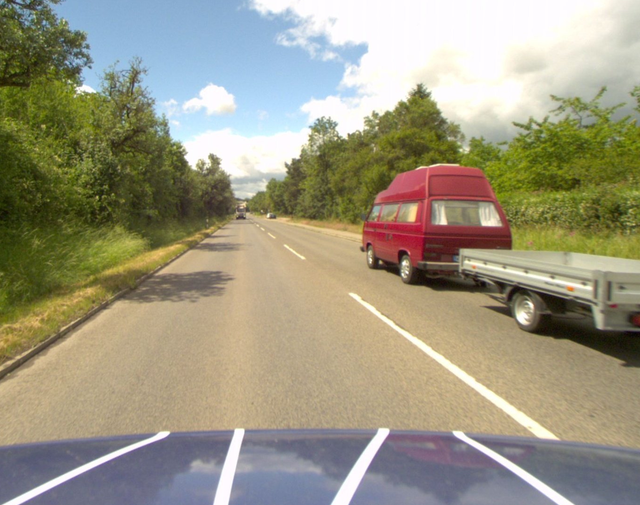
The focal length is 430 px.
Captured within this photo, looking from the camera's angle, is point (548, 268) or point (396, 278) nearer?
point (548, 268)

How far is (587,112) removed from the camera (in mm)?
22082

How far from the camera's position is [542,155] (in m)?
22.1

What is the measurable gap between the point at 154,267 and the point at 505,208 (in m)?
8.44

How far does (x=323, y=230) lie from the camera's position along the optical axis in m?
37.3

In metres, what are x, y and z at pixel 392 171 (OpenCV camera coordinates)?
(5.26, -6.51, 34.90)

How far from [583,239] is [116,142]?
1849 cm

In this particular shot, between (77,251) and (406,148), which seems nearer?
(77,251)

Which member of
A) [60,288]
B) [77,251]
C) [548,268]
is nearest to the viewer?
[548,268]

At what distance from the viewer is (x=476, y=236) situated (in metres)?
7.65

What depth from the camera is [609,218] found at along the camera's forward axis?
16031 mm

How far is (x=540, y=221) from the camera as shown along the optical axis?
25.9 feet

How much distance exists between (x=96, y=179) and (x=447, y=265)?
51.0 feet

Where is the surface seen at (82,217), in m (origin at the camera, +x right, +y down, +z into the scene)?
(-9.99, -1.41, 16.25)

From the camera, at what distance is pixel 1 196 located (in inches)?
402

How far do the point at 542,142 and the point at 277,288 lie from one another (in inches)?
704

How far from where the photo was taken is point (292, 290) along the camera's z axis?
9.11 metres

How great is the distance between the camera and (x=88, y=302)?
22.6 feet

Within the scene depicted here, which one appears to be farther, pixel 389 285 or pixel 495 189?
pixel 389 285

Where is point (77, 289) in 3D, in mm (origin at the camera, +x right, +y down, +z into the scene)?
(-5793, 919, 9333)

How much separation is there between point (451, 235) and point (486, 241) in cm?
52

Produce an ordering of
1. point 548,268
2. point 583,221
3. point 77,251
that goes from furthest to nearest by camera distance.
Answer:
1. point 583,221
2. point 77,251
3. point 548,268

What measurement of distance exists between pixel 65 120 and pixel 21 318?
15967mm
